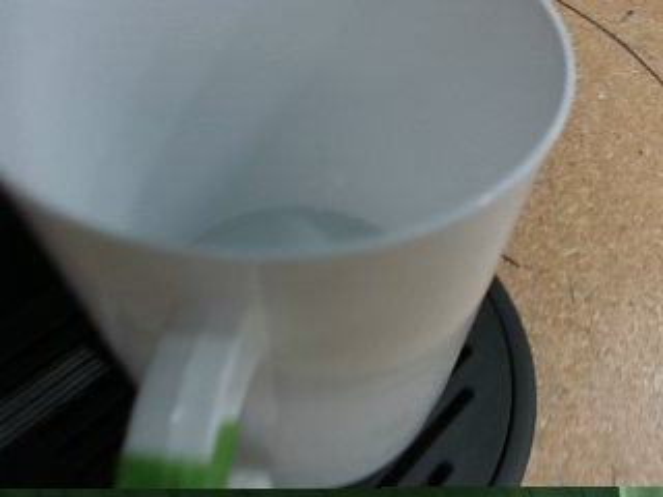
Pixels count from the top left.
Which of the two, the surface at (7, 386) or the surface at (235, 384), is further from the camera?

The surface at (7, 386).

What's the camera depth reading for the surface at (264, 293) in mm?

63 millimeters.

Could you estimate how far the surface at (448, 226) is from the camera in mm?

62 millimeters.

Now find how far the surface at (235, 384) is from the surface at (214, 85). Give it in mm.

80 millimeters.

